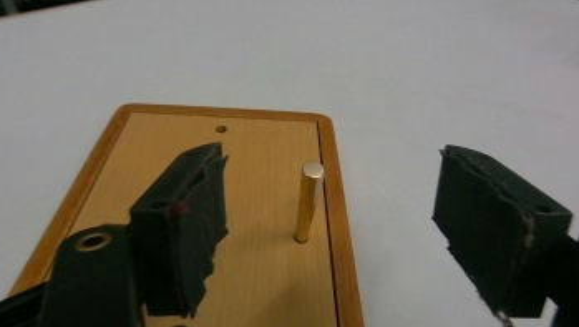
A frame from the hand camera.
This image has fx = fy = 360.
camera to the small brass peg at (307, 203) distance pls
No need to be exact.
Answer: 13 cm
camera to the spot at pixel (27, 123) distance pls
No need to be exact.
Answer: 22 cm
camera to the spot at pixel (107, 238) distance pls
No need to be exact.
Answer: 7 cm
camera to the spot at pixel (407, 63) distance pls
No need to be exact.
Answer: 31 cm
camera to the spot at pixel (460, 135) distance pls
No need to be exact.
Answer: 24 cm
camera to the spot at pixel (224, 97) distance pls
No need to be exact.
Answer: 25 cm
